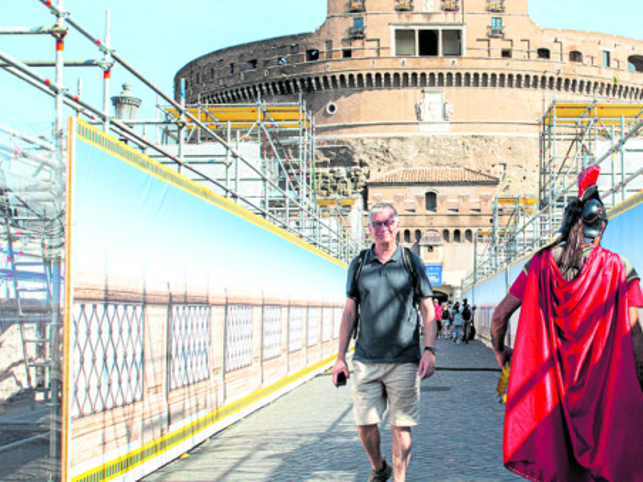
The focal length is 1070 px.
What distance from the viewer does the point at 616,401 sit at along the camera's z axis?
4470 mm

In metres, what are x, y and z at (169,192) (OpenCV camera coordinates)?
(-1.19, -0.39, 8.69)

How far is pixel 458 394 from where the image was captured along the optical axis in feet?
47.2

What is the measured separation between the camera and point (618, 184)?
15707mm

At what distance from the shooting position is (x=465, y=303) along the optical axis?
3717 centimetres

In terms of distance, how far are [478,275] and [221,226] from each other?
3818 centimetres

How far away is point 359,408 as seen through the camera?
648cm

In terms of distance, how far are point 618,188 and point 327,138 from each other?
58.5m

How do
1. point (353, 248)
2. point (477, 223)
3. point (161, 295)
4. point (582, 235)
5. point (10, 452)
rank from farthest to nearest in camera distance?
point (477, 223), point (353, 248), point (161, 295), point (10, 452), point (582, 235)

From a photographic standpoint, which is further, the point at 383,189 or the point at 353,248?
the point at 383,189

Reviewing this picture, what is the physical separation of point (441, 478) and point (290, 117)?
5188 centimetres

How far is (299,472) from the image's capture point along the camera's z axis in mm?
7773

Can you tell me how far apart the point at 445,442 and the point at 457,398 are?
4473 millimetres

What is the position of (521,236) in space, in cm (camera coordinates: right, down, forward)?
(561, -12, 2953)

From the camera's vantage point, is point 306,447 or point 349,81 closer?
point 306,447

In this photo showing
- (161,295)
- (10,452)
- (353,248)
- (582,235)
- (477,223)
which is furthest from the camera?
(477,223)

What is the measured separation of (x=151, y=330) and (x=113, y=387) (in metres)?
0.96

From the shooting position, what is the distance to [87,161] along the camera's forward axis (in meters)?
6.63

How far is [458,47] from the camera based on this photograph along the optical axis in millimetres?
74469

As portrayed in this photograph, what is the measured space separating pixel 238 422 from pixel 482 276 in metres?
32.7

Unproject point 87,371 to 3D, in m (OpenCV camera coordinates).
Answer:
(-1.38, 0.78, 6.63)

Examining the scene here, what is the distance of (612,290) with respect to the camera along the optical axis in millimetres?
4574
